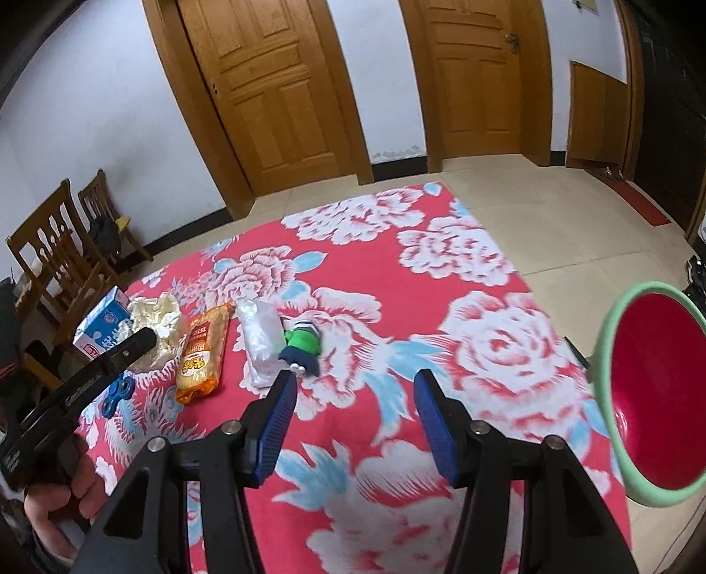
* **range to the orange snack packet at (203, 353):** 20.3 centimetres.
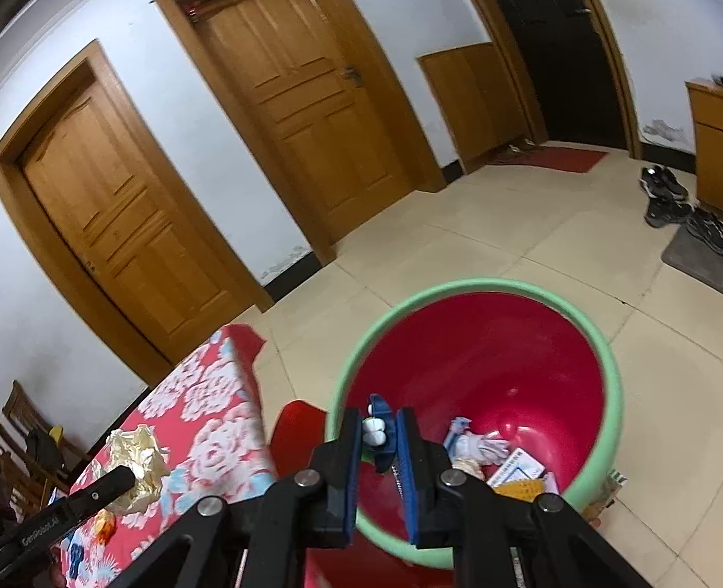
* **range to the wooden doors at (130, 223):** 153.4 centimetres.
